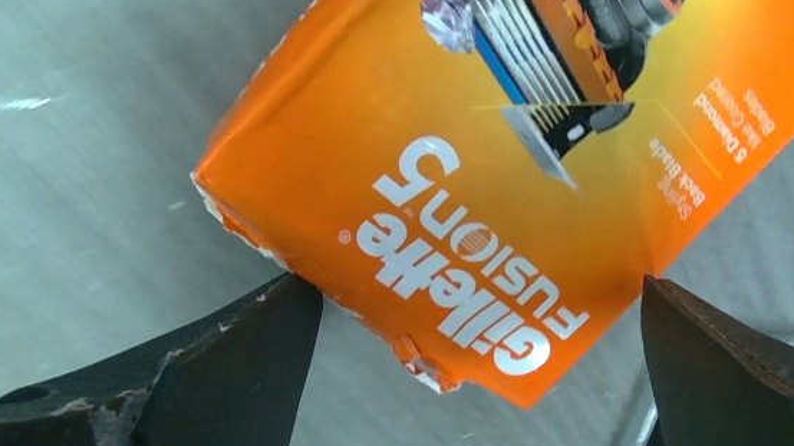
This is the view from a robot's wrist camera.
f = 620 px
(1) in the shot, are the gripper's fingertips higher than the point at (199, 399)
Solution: Yes.
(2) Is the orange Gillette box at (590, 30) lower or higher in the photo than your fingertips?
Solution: The orange Gillette box at (590, 30) is higher in the photo.
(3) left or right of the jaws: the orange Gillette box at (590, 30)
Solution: The orange Gillette box at (590, 30)? right.
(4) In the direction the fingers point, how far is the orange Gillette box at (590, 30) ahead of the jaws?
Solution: Looks like 1 in.
